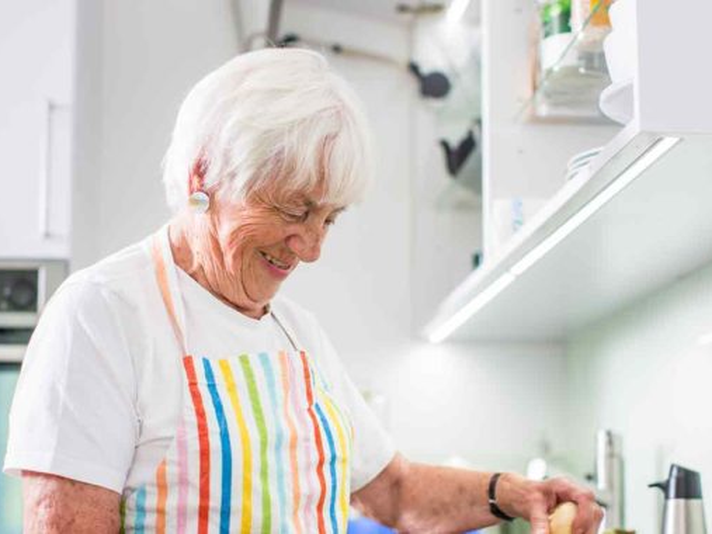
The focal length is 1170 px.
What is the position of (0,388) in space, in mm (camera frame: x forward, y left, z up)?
(2594, 786, -269)

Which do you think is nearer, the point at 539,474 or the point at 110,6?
the point at 539,474

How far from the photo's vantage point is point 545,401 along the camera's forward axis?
10.2 ft

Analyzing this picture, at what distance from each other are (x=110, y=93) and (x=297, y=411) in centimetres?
186

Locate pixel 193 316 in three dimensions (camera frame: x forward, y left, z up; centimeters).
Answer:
(152, 21, -6)

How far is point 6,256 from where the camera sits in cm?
260

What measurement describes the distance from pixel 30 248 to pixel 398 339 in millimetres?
1039

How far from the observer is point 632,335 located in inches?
98.4

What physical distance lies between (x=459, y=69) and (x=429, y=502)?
162cm

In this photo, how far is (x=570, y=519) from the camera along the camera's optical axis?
1.50 m

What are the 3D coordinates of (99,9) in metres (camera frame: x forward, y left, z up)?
(3.17, 0.69, 0.70)

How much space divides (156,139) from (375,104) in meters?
0.61

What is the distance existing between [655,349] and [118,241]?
146 cm

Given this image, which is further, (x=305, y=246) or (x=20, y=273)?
(x=20, y=273)

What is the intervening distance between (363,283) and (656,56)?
6.58 feet

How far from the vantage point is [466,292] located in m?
2.33

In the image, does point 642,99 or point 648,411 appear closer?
point 642,99

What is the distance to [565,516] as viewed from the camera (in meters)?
1.51

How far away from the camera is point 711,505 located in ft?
6.55

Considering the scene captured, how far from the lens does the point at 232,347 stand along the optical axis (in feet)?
5.07

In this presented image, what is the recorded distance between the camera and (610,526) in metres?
2.34

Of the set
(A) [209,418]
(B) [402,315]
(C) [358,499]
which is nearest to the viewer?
(A) [209,418]

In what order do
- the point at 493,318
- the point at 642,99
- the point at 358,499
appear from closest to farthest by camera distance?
the point at 642,99 → the point at 358,499 → the point at 493,318
